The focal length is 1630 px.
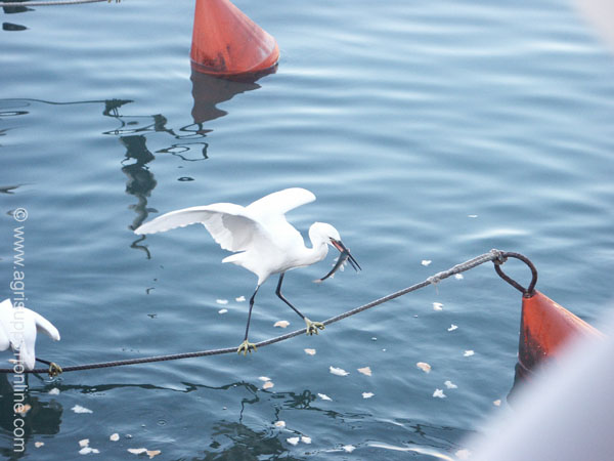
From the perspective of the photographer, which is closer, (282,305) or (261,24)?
(282,305)

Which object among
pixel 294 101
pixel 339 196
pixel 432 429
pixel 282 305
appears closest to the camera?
pixel 432 429

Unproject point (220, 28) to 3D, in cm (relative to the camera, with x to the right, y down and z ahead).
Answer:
(-125, -292, 2352)

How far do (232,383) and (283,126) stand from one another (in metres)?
8.61

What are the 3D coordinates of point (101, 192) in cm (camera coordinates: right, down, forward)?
(-235, -44, 1864)

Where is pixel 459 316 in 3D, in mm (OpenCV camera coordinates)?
(1439, 804, 15297)

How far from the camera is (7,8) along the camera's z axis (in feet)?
91.2

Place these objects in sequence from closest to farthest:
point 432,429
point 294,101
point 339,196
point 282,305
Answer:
point 432,429 → point 282,305 → point 339,196 → point 294,101

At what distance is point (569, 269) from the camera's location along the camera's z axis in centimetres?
1650

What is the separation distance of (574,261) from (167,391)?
5.33 metres

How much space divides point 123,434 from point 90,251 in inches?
186

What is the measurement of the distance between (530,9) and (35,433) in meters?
18.2

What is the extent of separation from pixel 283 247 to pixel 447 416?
189 centimetres

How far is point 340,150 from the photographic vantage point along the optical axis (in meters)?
20.7

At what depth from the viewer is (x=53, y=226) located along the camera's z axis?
17.5 meters

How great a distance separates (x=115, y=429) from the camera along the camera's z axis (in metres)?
12.4

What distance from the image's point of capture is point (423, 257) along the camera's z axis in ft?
55.3

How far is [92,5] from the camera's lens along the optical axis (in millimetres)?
28812

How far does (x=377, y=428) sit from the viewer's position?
41.1ft

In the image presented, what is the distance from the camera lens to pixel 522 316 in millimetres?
13039

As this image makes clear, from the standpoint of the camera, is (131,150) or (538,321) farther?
(131,150)

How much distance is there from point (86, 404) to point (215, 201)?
574 centimetres

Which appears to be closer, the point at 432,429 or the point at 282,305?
the point at 432,429
